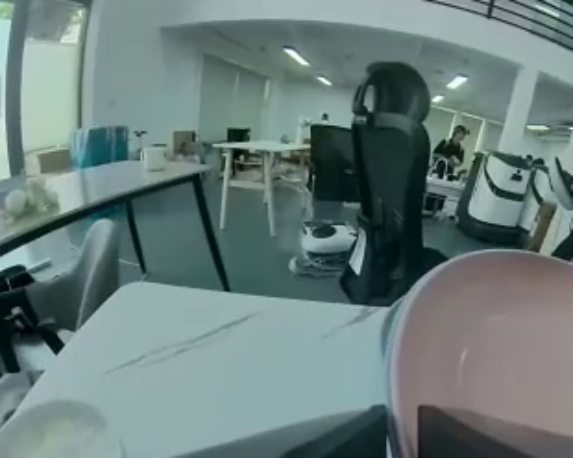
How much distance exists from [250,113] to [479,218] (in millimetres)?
5434

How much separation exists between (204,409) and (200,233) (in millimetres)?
2468

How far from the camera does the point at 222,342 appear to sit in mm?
268

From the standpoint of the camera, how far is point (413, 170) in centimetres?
59.9

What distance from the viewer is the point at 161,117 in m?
4.70

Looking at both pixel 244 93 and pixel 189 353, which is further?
pixel 244 93

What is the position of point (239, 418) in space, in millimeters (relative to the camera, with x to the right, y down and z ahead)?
(-44, 137, 190)

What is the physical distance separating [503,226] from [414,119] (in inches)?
111.77

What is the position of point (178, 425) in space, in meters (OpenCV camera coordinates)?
(-0.090, 0.137, 0.185)

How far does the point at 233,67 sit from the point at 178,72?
1.78 metres

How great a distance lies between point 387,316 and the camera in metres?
0.29

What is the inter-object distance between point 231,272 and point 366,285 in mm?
1227

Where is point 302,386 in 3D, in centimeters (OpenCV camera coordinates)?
(0.6, 13.0, 21.4)

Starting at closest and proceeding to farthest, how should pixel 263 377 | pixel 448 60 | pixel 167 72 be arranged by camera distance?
1. pixel 263 377
2. pixel 448 60
3. pixel 167 72

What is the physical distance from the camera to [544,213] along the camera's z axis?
209.0cm

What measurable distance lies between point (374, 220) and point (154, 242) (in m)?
1.99

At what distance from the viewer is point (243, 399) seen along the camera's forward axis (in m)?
0.20

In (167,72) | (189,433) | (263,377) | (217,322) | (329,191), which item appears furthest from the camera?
(167,72)

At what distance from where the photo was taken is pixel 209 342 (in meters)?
0.27

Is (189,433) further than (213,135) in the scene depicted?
No

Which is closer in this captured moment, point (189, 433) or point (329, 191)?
point (189, 433)

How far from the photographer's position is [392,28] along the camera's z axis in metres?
3.00

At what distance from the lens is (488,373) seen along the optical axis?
0.10 m
